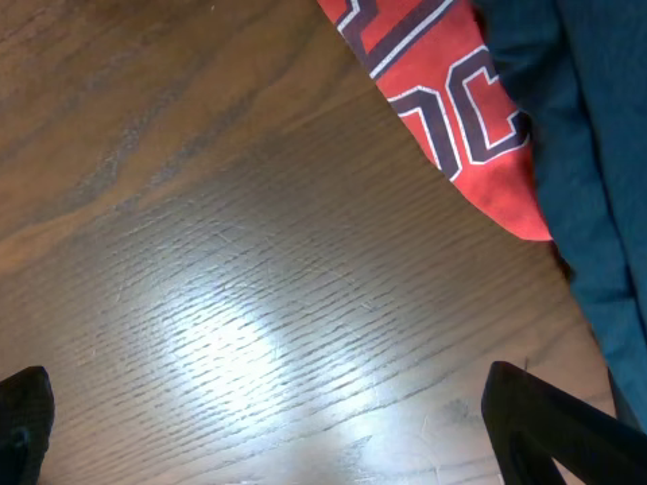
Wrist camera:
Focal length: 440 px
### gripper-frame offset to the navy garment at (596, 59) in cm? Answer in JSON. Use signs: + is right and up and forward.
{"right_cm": 11.9, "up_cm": 6.6, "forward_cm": 9.8}

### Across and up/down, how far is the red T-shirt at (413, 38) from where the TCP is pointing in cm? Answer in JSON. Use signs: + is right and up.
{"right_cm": 6.0, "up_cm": 7.3}

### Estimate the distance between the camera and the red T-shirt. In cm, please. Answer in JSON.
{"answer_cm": 17.8}

